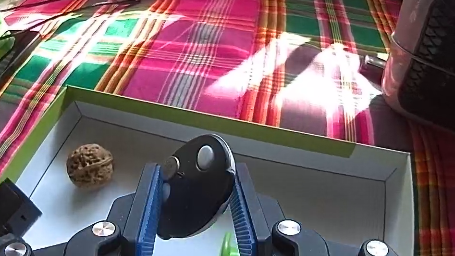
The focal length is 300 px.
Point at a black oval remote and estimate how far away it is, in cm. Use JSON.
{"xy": [198, 173], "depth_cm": 10.9}
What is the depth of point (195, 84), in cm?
24.5
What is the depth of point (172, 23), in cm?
30.7
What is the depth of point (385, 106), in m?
0.21
